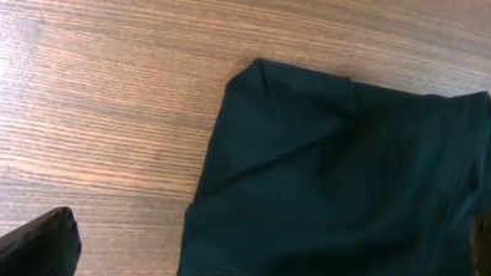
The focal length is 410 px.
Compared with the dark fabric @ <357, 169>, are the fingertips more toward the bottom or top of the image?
Bottom.

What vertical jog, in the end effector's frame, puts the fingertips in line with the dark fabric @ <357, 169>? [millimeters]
123 mm down.

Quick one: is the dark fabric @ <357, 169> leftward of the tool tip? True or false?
False.

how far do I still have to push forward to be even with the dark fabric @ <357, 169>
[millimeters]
Approx. 180 mm.

